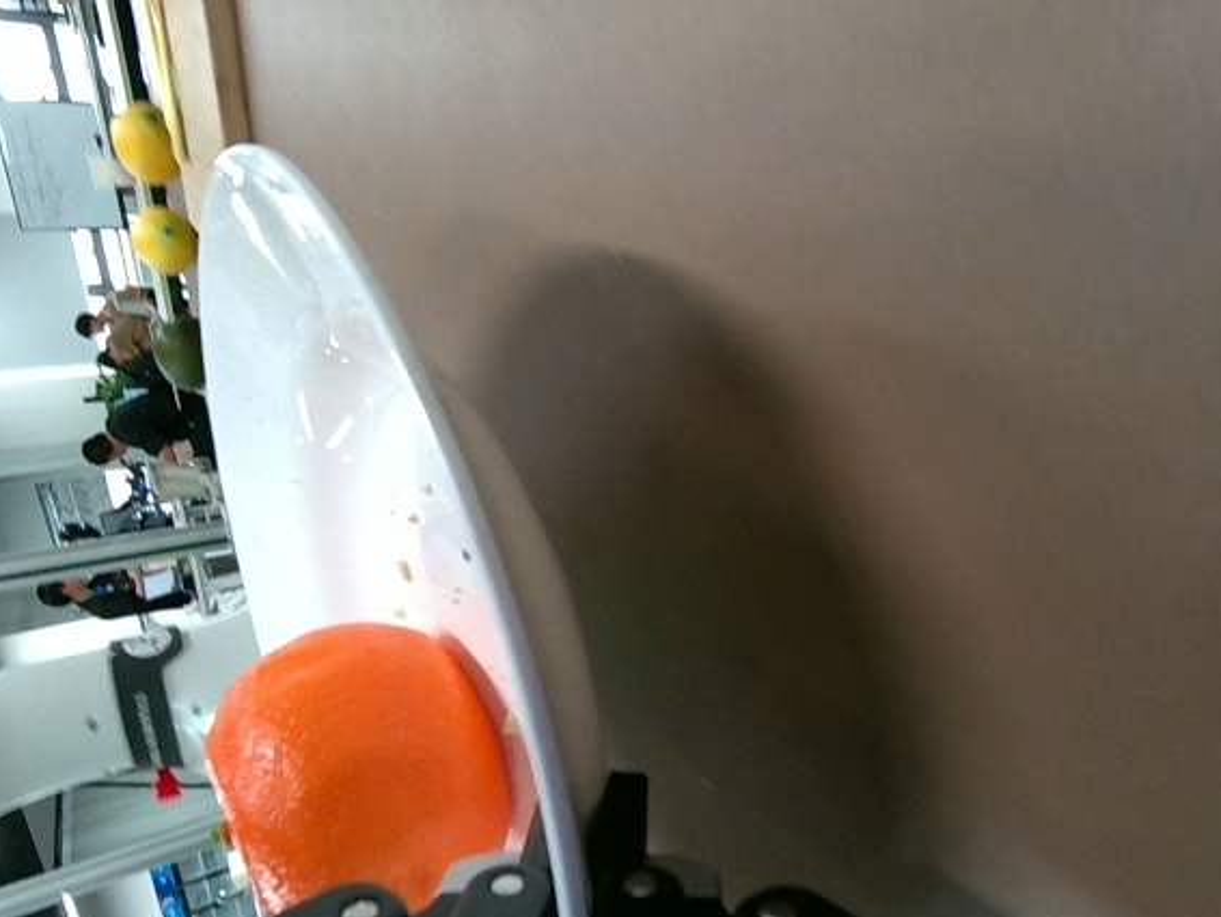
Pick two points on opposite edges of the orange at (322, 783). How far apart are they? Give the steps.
Physical size: about 5.7 cm
Endpoints: (225, 816), (493, 727)
Size in pixels = sqrt((493 - 225)^2 + (816 - 727)^2) = 282 px
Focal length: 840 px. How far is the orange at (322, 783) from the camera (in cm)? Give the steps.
Depth = focal length * physical size / size in pixels = 840 * 5.7 / 282 = 17.0 cm
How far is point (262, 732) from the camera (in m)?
0.172
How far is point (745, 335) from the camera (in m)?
0.141
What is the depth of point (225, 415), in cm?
24.2
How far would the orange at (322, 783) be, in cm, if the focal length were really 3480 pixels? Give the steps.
Depth = focal length * physical size / size in pixels = 3480 * 5.7 / 282 = 70.3 cm
